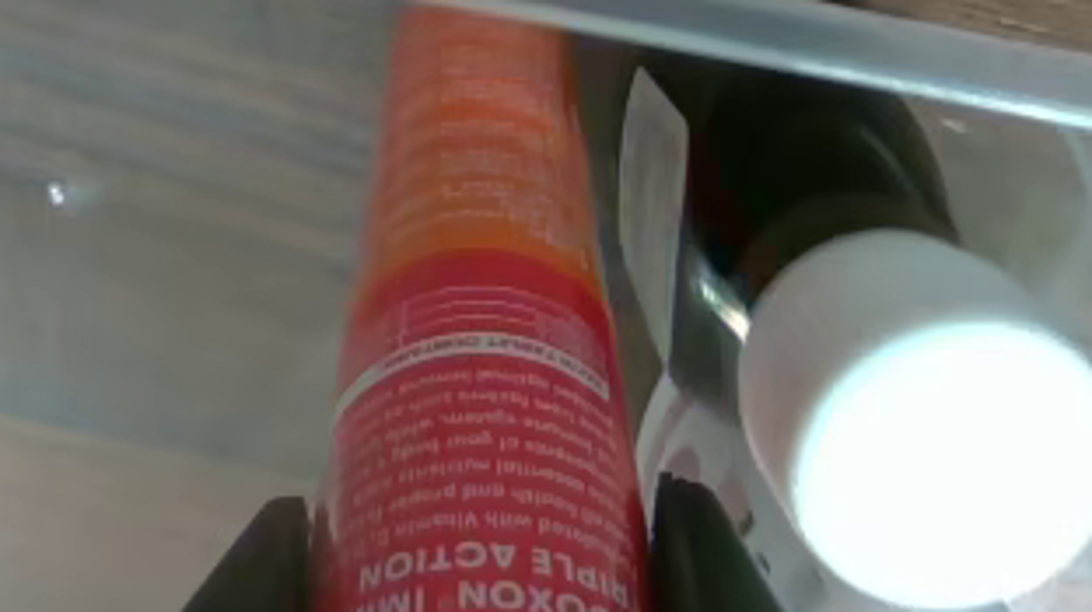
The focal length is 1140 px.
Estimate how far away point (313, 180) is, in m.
0.219
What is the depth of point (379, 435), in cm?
8.9
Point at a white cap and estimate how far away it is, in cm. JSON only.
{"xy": [925, 410], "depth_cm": 9.7}
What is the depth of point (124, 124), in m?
0.218
